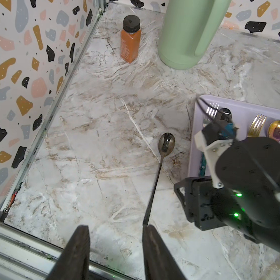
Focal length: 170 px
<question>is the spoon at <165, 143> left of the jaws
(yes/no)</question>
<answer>No.</answer>
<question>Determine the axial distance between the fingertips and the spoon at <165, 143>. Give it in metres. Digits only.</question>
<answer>0.286</answer>
